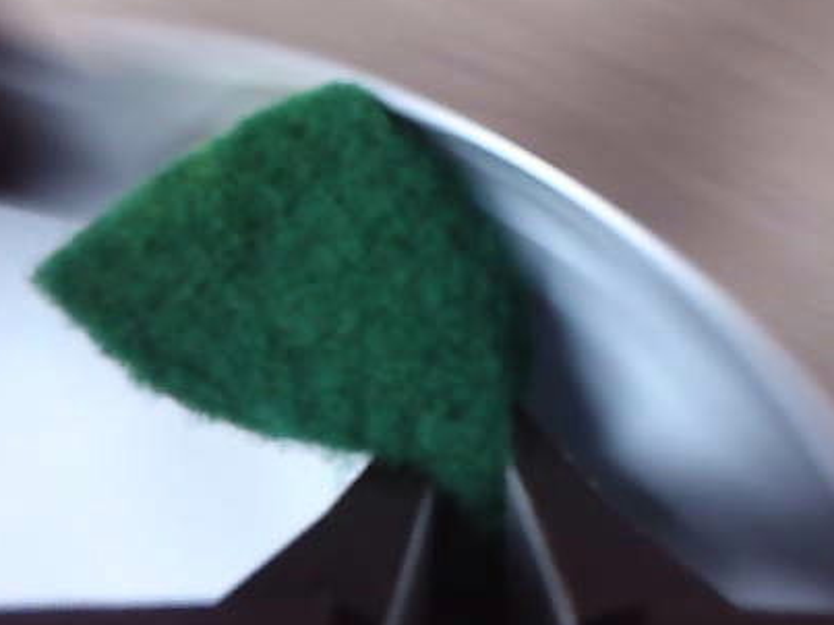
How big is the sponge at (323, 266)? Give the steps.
Real size ~ 5.6 cm
Endpoints: (133, 193), (527, 345)
Size in pixels = sqrt((527 - 133)**2 + (345 - 193)**2) = 422 px
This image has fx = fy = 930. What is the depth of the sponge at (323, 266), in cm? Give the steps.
Distance = focal length * real size / size in pixels = 930 * 5.6 / 422 = 12.3 cm
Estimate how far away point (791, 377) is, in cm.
32.3
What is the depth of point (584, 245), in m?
0.139
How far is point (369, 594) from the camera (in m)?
0.080
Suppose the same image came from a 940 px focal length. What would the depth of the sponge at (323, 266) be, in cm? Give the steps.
Distance = focal length * real size / size in pixels = 940 * 5.6 / 422 = 12.5 cm
